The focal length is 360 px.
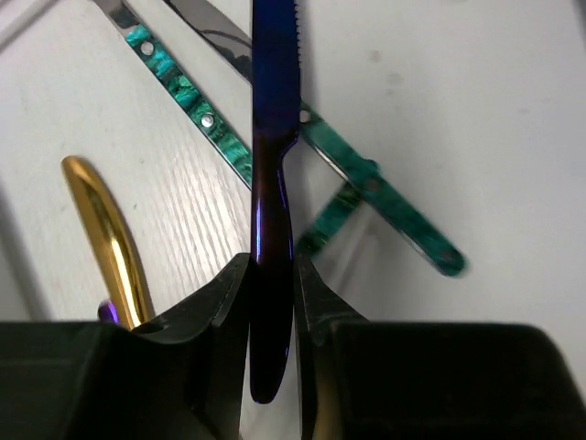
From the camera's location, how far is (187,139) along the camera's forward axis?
18.5cm

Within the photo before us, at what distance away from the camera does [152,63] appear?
0.180m

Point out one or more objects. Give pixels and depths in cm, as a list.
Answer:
- purple knife (275, 110): 14.7 cm
- gold handle (110, 238): 18.0 cm
- table (476, 82): 18.3 cm

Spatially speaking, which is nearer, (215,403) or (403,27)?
(215,403)

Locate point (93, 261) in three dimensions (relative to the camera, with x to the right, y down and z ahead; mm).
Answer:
(-99, 20, 185)

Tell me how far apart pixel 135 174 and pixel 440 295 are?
6.62 inches

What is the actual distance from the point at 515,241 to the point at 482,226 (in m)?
0.019

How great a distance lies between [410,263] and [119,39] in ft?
0.623

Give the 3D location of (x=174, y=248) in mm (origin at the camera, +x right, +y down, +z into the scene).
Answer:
(-57, 13, 184)

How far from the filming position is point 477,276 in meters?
0.182

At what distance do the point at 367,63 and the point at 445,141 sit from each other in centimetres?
5.7

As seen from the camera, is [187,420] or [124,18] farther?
[124,18]

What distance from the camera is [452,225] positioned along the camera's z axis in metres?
0.183

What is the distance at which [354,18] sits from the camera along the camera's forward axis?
0.184m

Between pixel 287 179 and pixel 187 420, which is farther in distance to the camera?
pixel 287 179

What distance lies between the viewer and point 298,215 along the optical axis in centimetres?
18.3

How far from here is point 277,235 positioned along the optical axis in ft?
0.454

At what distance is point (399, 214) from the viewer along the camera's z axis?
17.0cm
